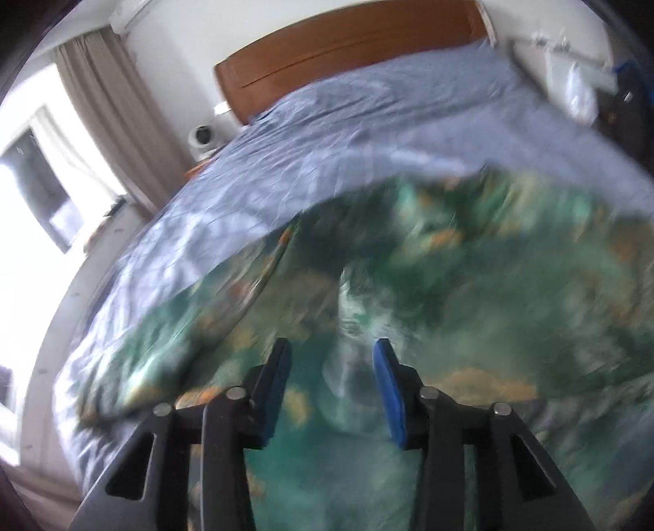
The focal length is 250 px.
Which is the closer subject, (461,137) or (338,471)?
(338,471)

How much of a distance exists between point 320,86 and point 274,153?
56.3 centimetres

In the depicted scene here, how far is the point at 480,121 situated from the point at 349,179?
0.26 metres

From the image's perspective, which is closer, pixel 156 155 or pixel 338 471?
pixel 338 471

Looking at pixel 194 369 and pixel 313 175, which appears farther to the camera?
pixel 313 175

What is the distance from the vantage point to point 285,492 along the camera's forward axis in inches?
4.88

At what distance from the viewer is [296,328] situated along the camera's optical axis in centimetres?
20.9

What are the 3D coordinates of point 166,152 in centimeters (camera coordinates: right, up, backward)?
(-135.2, 106.2, -154.8)

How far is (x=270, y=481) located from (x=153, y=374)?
0.18 metres

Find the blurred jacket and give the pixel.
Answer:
(408,286)

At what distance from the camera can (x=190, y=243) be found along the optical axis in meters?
0.39

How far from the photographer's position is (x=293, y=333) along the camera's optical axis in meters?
0.21

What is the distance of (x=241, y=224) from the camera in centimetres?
35.0

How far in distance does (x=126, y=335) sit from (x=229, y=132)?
5.939ft

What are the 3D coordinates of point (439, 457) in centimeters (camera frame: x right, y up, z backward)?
(2.9, -4.8, -5.1)

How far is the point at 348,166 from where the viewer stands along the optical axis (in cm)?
33.3

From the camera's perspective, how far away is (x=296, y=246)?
0.26 m

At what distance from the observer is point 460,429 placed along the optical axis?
0.06m
